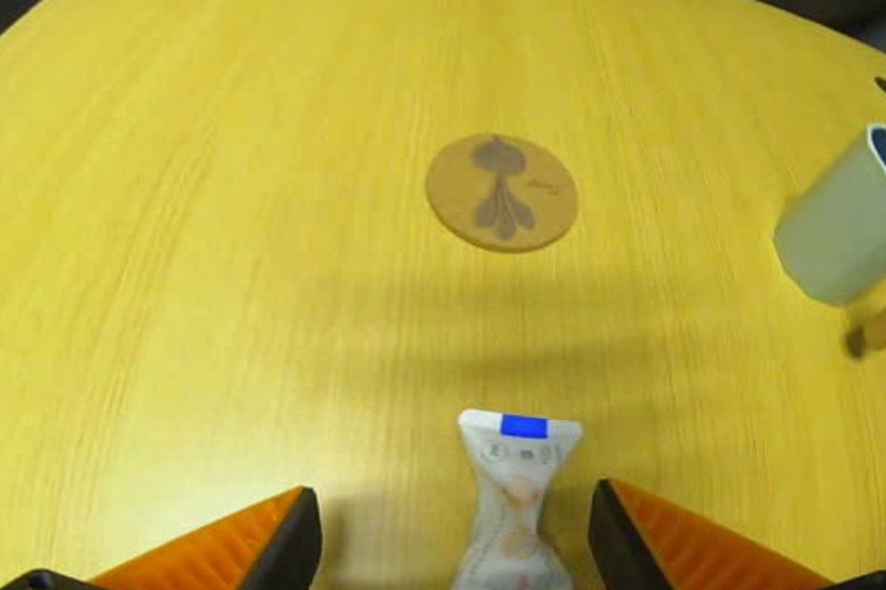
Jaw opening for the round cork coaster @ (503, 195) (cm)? 8.4 centimeters
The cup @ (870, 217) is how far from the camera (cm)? 22.3 centimeters
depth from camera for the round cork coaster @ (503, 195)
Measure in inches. 11.3 inches
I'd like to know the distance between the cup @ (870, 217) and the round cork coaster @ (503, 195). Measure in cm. 20.3 centimeters
